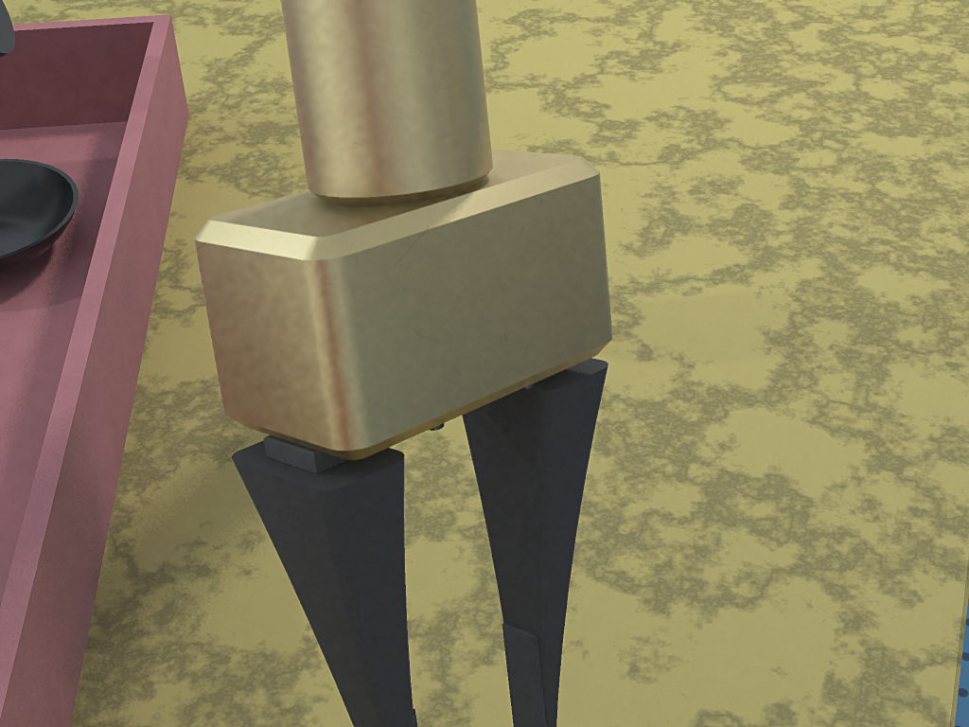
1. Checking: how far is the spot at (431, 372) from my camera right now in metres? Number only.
0.357
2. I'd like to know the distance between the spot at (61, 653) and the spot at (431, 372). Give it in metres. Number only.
0.308
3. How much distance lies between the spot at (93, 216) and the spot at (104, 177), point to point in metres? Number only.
0.048
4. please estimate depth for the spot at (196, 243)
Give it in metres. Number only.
0.364
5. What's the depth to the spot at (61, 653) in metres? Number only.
0.594
